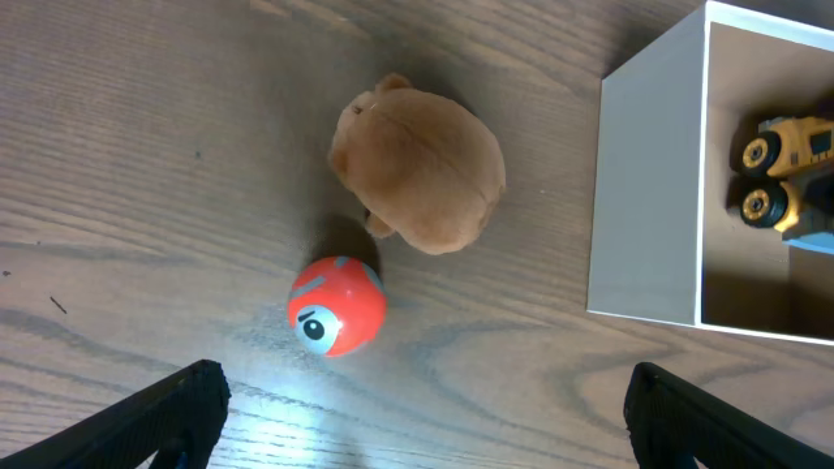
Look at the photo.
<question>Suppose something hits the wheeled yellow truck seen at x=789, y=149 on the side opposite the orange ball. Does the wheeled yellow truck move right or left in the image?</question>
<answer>left</answer>
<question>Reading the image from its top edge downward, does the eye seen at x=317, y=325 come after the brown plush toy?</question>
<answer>yes</answer>
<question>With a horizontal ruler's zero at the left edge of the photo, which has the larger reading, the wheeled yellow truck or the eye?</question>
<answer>the wheeled yellow truck</answer>
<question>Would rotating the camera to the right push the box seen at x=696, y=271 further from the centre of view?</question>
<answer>no</answer>
